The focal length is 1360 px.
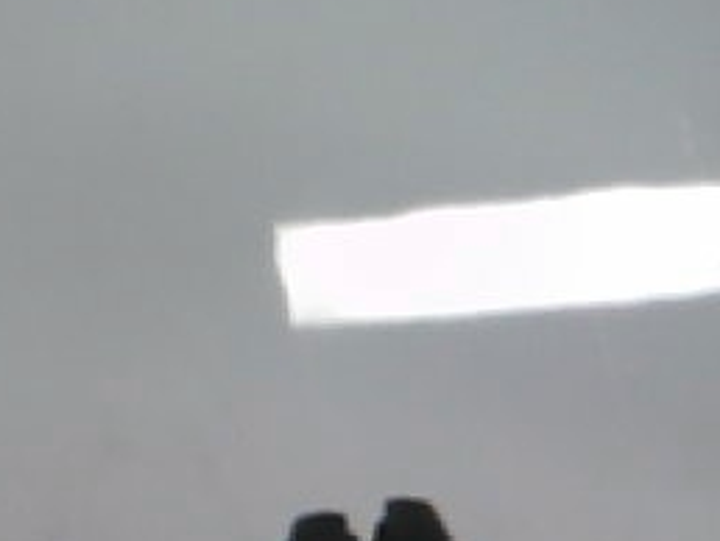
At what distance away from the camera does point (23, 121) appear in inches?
13.02

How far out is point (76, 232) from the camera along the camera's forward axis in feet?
1.03

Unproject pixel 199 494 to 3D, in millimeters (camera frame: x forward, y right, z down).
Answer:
(284, -33, 46)

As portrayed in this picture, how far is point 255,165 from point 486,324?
0.07 meters

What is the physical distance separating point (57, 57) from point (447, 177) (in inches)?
4.09

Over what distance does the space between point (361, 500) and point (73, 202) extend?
3.94 inches

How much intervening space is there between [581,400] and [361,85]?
0.09 metres

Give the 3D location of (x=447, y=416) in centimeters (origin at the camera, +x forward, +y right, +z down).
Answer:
(28.4, 1.8, 3.0)

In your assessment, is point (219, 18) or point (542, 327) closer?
point (542, 327)

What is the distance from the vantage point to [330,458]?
0.28m

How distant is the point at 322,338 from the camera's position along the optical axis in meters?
0.30

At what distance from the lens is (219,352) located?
0.976ft

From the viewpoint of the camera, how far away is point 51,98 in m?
0.33

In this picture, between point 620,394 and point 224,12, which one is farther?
point 224,12

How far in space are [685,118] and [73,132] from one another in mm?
143

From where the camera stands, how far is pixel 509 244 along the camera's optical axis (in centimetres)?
30.0

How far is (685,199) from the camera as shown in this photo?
0.979ft

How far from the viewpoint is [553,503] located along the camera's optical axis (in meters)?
0.27

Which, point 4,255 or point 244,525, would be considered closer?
point 244,525

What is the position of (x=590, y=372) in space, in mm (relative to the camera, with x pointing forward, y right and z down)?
(284, 48, 21)

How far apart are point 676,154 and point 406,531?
212mm
